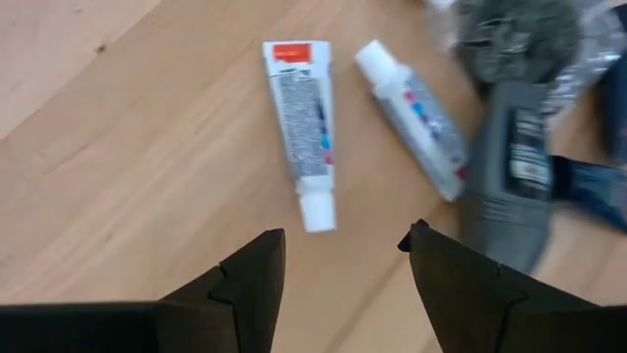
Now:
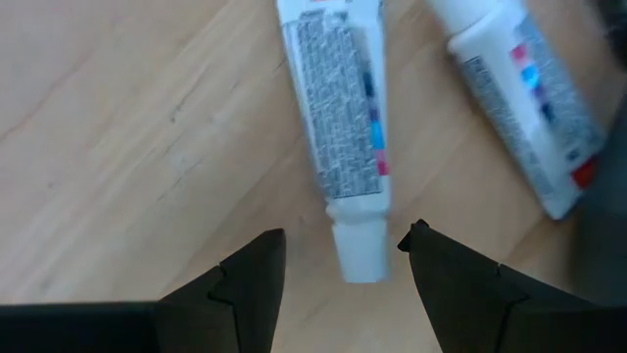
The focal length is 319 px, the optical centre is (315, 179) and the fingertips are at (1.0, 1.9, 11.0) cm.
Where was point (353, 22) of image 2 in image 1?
[312, 75]
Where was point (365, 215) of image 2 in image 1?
[319, 187]
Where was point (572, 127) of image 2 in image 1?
[451, 142]
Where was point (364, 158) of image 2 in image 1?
[318, 153]
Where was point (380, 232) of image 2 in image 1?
[329, 201]
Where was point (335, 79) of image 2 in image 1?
[301, 109]
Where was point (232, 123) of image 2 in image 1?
[236, 135]
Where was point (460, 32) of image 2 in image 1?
[377, 84]
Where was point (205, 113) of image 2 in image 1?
[218, 129]
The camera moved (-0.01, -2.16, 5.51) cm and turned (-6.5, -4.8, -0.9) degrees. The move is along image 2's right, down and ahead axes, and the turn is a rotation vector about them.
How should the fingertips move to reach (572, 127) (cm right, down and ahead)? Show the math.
In image 1: (451, 142)
Lens distortion: small
Without the rotation = (451, 142) rotated by (6.5, 4.8, 0.9) degrees = (488, 105)
Shift in x = 488 − 572 = -84 px
Pixels from centre = 488 − 315 = 173 px
Depth = (focal length × move right − pixels from centre × move ahead) ÷ shift = (319 × (-0.01) − 173 × 5.51) ÷ (-84) = (-3.19 − 953.23) ÷ (-84) = -956.42 ÷ (-84) = 11.4 cm
Right of the camera = (x − centre x) × depth ÷ focal length = (572 − 315) × 11.4 ÷ 319 = 9.2 cm
Down from the camera = (y − centre y) × depth ÷ focal length = (127 − 179) × 11.4 ÷ 319 = -1.9 cm
From the fingertips = (right, down, depth) − fingertips = (9.2, -1.9, 11.4) − (1.0, 1.9, 11.0) = (8.2, -3.8, 0.4) cm
Between the fingers? no
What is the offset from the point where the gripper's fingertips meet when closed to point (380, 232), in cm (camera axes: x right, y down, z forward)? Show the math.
In image 1: (329, 201)
Lens distortion: small
Without the rotation = (329, 201) rotated by (6.5, 4.8, 0.9) degrees = (356, 165)
Shift in y = 165 − 232 = -67 px
Pixels from centre = 165 − 179 = -14 px
Depth = (focal length × move down − pixels from centre × move ahead) ÷ shift = (319 × (-2.16) − (-14) × 5.51) ÷ (-67) = (-689.04 − (-77.14)) ÷ (-67) = -611.9 ÷ (-67) = 9.1 cm
Right of the camera = (x − centre x) × depth ÷ focal length = (380 − 315) × 9.1 ÷ 319 = 1.9 cm
Down from the camera = (y − centre y) × depth ÷ focal length = (232 − 179) × 9.1 ÷ 319 = 1.5 cm
From the fingertips = (right, down, depth) − fingertips = (1.9, 1.5, 9.1) − (1.0, 1.9, 11.0) = (0.9, -0.4, -1.9) cm
Between the fingers? yes
